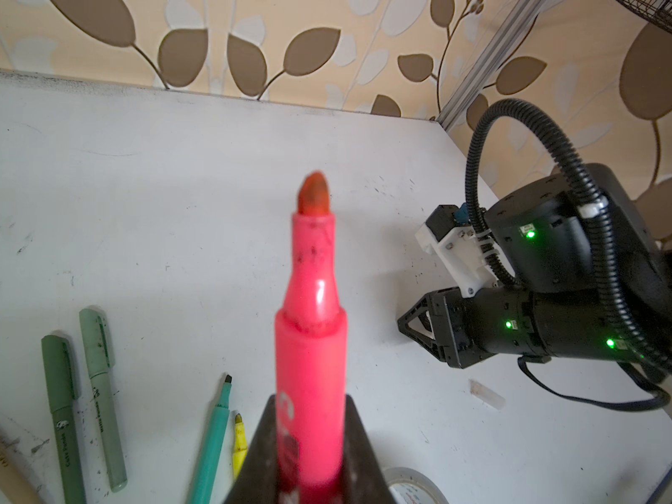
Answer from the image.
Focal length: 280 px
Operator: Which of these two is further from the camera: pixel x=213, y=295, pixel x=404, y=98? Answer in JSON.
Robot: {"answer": "pixel x=404, y=98"}
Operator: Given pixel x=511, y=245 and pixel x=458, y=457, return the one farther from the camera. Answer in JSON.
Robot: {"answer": "pixel x=458, y=457"}
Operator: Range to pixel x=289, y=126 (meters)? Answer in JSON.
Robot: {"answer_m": 0.507}
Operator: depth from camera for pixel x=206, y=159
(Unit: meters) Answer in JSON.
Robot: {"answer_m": 0.390}
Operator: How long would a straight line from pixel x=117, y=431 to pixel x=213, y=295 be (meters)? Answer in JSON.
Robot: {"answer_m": 0.129}
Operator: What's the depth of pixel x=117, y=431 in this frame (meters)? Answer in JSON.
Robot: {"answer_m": 0.203}
